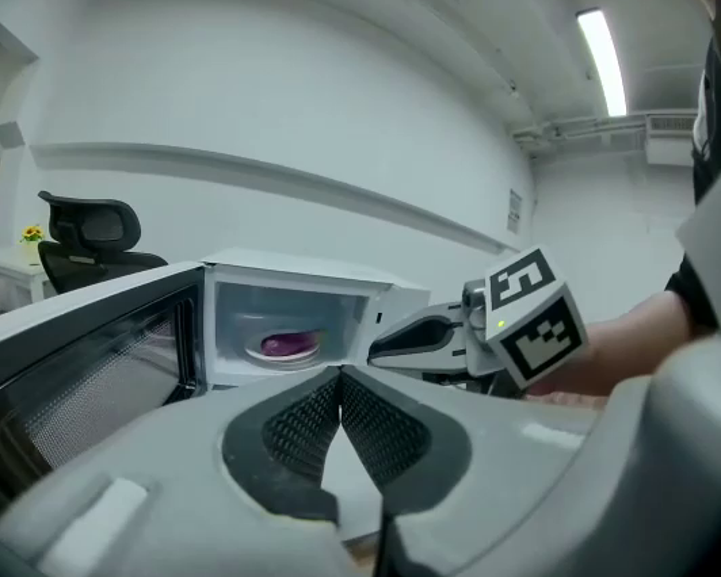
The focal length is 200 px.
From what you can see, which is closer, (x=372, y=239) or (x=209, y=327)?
(x=209, y=327)

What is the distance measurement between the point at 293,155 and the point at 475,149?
191.1cm

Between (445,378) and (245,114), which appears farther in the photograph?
(245,114)

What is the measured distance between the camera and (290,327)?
584 mm

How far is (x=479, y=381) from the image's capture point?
180 mm

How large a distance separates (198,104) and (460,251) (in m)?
2.590

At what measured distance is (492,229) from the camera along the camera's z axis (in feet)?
7.157

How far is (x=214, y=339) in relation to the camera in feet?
1.053

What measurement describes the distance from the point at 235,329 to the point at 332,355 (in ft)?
0.861

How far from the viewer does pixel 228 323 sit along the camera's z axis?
1.586ft

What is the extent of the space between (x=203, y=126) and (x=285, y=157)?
21.71 inches

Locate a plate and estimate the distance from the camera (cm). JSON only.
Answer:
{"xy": [255, 355], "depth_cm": 37.1}

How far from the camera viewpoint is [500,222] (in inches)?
88.41

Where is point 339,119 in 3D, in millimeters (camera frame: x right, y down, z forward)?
(-124, -1146, 1119)

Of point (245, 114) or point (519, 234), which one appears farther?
point (519, 234)

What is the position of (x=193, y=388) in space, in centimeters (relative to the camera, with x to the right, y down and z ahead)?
(-26.4, 16.9, 25.6)

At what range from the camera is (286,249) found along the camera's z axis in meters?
1.348

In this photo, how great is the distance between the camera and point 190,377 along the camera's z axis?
10.04 inches
